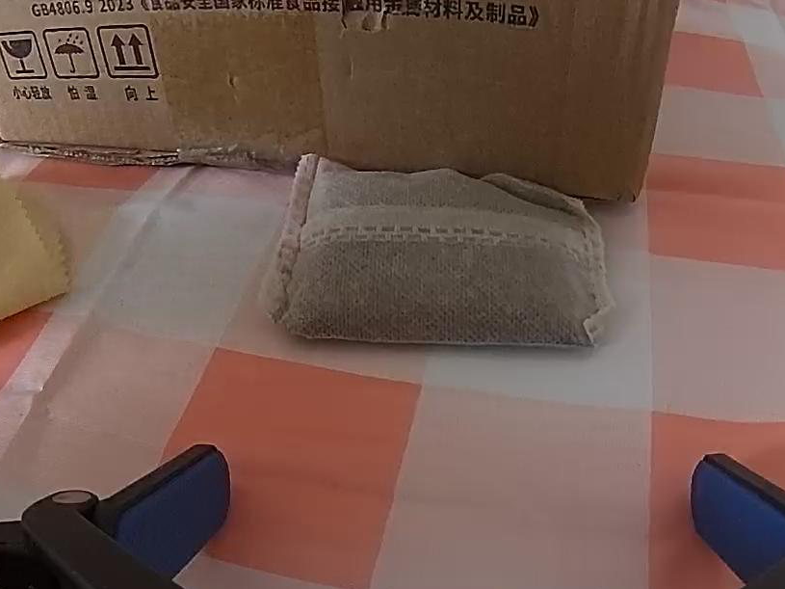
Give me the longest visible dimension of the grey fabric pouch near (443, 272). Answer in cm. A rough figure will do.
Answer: I'd put the grey fabric pouch near (443, 272) at 9 cm.
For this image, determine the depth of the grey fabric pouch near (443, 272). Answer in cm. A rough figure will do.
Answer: The camera is 18 cm from the grey fabric pouch near (443, 272).
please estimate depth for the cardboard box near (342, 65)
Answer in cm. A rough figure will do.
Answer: 19 cm, roughly.
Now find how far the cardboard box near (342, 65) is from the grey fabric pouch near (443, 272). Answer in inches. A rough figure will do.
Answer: Looks like 3 in.
